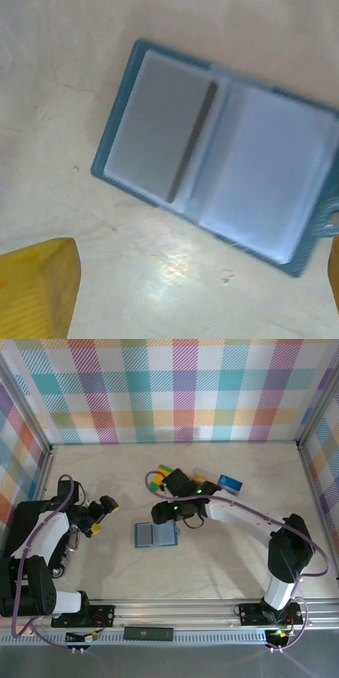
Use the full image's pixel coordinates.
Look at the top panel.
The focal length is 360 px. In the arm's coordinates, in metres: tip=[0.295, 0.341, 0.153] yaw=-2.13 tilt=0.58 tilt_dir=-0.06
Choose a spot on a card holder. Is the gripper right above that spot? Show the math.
Card holder: at (229, 158)
Where the gripper would land: (266, 187)
Gap right in the image ≈ -0.022 m
Gap up in the image ≈ 0.017 m
Image right, in the arm's axes = (cos(yaw), sin(yaw)) = (cos(-2.13), sin(-2.13)) = (-0.531, -0.848)
Image up, in the arm's axes = (-sin(yaw), cos(yaw)) = (0.848, -0.531)
Move = gap right × image right + gap up × image up = -0.022 × (-0.531, -0.848) + 0.017 × (0.848, -0.531) = (0.026, 0.010) m
Target = tip + move = (0.295, 0.341) + (0.026, 0.010) = (0.321, 0.351) m
Length of the move = √(0.026² + 0.010²) = 0.028 m
Lined up (within 0.02 m)? 0.028 ≥ 0.02, so no
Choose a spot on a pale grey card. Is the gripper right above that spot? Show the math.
Pale grey card: at (161, 125)
Where the gripper would land: (266, 187)
Gap right in the image ≈ -0.069 m
Gap up in the image ≈ 0.038 m
Image right, in the arm's axes = (cos(yaw), sin(yaw)) = (cos(-2.13), sin(-2.13)) = (-0.531, -0.848)
Image up, in the arm's axes = (-sin(yaw), cos(yaw)) = (0.848, -0.531)
Move = gap right × image right + gap up × image up = -0.069 × (-0.531, -0.848) + 0.038 × (0.848, -0.531) = (0.069, 0.038) m
Target = tip + move = (0.295, 0.341) + (0.069, 0.038) = (0.364, 0.379) m
Length of the move = √(0.069² + 0.038²) = 0.079 m
Lined up (within 0.02 m)? 0.079 ≥ 0.02, so no
